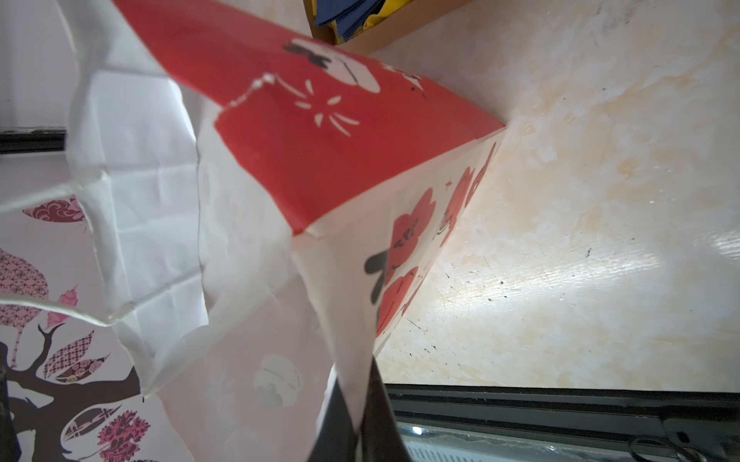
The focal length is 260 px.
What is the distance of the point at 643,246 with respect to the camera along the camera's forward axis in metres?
0.219

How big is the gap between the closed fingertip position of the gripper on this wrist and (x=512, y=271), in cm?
25.1

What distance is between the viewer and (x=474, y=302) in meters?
0.314

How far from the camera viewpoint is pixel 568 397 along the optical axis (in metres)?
0.280

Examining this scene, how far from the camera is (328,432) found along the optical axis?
6.1cm

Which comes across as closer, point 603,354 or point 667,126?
point 667,126

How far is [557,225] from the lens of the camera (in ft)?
0.814

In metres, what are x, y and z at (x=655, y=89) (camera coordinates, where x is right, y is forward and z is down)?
(0.221, 0.193, -0.090)

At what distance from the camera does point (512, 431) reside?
1.074ft

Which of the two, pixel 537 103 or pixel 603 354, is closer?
pixel 537 103

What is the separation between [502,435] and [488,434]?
0.060 ft

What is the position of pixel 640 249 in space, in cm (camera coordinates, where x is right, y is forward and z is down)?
(23.9, 22.0, 2.4)

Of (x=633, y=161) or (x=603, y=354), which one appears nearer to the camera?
(x=633, y=161)

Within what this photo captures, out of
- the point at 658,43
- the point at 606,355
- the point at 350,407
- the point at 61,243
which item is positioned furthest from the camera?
the point at 61,243

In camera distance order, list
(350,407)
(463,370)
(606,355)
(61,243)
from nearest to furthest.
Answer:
(350,407) < (606,355) < (463,370) < (61,243)

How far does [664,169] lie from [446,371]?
30.9 cm

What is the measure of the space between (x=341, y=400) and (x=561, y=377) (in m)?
0.329

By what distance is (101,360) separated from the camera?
0.567m

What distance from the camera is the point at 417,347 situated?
1.250 feet

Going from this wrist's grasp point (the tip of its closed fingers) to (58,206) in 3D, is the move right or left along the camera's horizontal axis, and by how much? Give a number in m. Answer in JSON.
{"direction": "left", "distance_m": 0.696}

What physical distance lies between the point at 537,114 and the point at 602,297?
172mm

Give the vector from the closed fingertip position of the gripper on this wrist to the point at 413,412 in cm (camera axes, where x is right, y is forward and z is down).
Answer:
(8.9, 33.0, 24.7)

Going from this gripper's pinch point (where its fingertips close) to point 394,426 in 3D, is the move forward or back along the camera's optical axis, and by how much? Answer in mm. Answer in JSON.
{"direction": "back", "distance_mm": 32}

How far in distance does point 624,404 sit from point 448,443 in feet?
0.773

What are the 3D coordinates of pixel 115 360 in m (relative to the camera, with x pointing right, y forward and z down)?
(-0.549, 0.583, 0.298)

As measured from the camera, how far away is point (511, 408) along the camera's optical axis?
321 mm

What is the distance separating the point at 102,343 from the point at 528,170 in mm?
861
